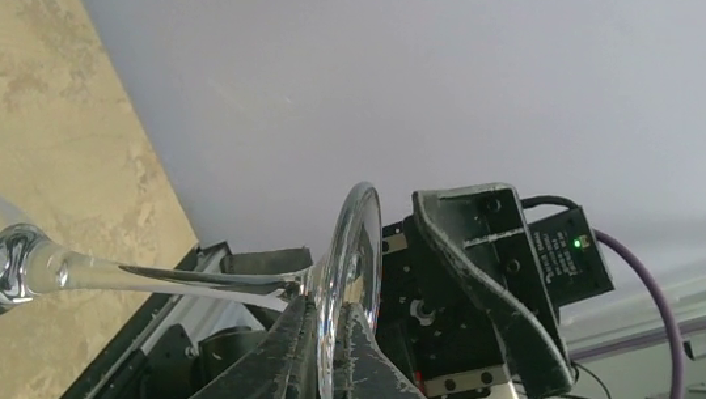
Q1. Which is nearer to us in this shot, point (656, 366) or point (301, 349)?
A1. point (301, 349)

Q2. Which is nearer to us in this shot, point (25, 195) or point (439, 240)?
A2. point (439, 240)

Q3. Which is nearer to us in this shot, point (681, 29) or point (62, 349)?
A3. point (62, 349)

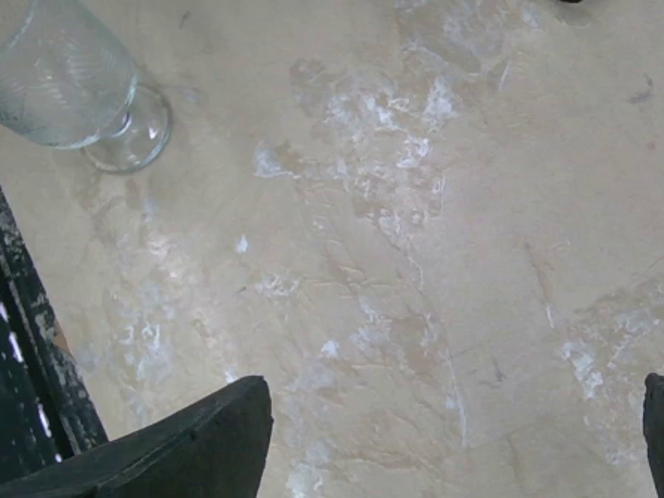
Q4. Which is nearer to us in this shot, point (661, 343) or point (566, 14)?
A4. point (661, 343)

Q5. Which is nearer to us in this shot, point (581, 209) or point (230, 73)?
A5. point (581, 209)

